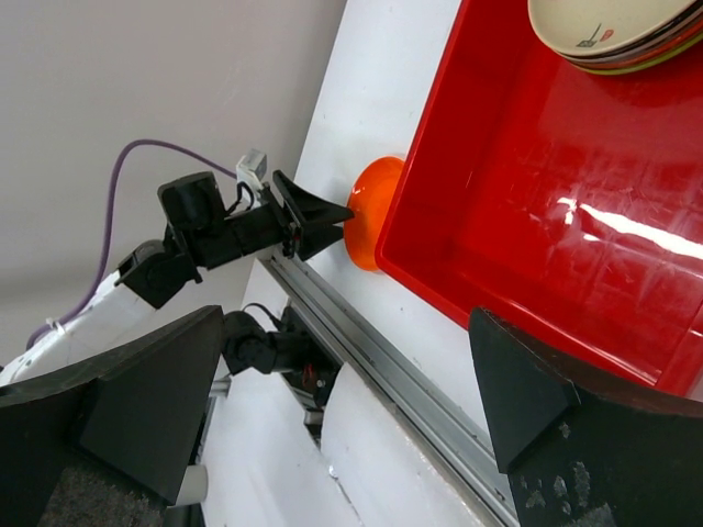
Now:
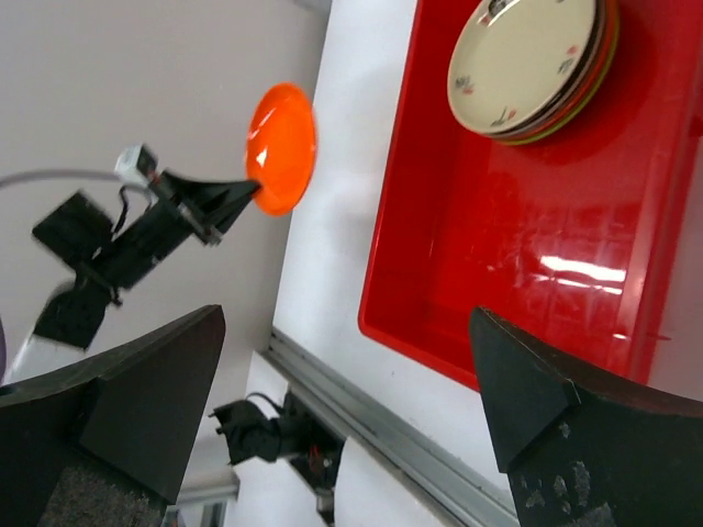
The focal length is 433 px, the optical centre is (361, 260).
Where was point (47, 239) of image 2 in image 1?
moved
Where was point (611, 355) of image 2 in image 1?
[678, 351]
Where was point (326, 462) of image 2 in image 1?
[320, 383]
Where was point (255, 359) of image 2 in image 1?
[256, 268]
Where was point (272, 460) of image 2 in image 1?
[267, 372]
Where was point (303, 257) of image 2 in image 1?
[319, 167]
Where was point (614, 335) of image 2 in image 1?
[689, 330]
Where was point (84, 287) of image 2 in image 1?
moved
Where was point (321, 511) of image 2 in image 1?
[308, 423]
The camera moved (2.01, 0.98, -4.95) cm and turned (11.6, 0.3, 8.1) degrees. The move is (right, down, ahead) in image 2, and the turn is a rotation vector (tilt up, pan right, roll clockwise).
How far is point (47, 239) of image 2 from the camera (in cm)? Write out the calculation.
Same point in image 1: it moved, so can't triangulate
Depth ≈ 46.3 cm
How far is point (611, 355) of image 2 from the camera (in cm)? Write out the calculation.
Same point in image 1: (678, 351)
Lens distortion: small
Corrected for the turn = (678, 351) rotated by (-11.6, -0.3, -8.1) degrees = (708, 398)
Shift in x = 708 - 611 = 97 px
Pixels from centre = 708 - 361 = 347 px
Depth = (focal length · move right - pixels from centre · move ahead) / shift = (433 · 2.01 - 347 · (-4.95)) / 97 = (870.33 - (-1717.65)) / 97 = 2587.98 / 97 = 26.7 cm
